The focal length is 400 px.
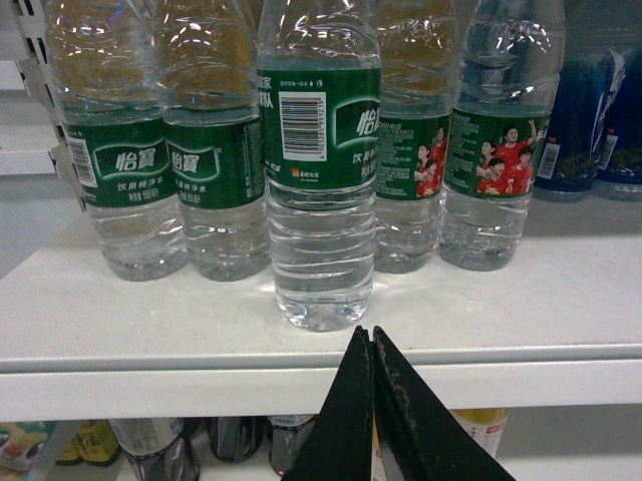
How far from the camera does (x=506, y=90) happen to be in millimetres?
245

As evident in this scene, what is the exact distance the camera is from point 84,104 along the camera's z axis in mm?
235

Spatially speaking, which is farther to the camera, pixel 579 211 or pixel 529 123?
pixel 579 211

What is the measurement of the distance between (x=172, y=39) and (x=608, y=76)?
1.238 feet

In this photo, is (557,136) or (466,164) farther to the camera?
(557,136)

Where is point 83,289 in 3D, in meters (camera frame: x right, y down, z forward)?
(-0.177, 0.033, 0.291)

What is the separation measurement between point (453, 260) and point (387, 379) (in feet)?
0.828

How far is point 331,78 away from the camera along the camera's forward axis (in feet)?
0.560

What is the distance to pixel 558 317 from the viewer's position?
261 millimetres

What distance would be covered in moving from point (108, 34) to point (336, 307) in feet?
0.679

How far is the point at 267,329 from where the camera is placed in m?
0.251

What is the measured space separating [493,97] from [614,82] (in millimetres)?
214

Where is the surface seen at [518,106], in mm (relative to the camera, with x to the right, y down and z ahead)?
(120, -86, 246)

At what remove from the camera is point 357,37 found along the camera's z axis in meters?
0.174

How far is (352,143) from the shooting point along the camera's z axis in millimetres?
186

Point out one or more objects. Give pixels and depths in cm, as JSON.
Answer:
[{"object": "smooth white shelf", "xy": [522, 320], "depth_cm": 25.8}]

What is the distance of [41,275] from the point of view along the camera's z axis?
30.8 centimetres
